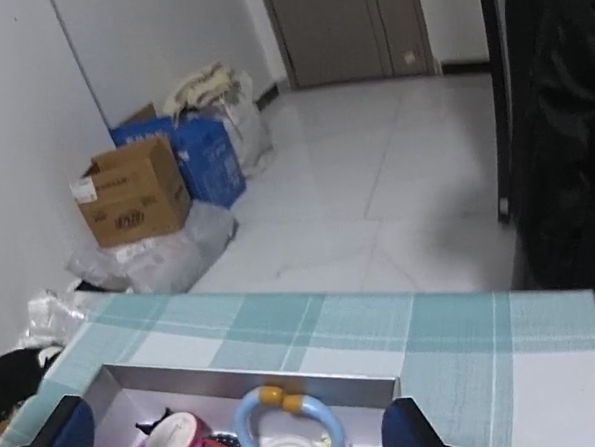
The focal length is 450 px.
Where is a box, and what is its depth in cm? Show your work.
Location: (130, 197)
Edges: (82, 213), (180, 176)
Apparent size = sqrt((180 - 82)^2 + (213 - 176)^2) = 105 px
Real size ≈ 28.6 cm
Depth = focal length * real size / apparent size = 450 * 28.6 / 105 = 122.6 cm
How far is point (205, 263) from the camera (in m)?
1.199
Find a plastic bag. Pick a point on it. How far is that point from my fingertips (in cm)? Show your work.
Where the fingertips would meet: at (244, 405), depth ≈ 12.9 cm
Plastic bag: at (166, 262), depth ≈ 110.3 cm
Ahead = object depth - fingertip depth = 110.3 - 12.9 = 97.4 cm
Right of the fingertips ≈ -18.7 cm
Down from the fingertips ≈ -8.8 cm
Distance = sqrt(ahead^2 + right^2 + down^2) = sqrt(97.4^2 + (-18.7)^2 + (-8.8)^2) = 99.6 cm
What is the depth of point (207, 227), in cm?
122.0
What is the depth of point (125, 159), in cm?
117.5
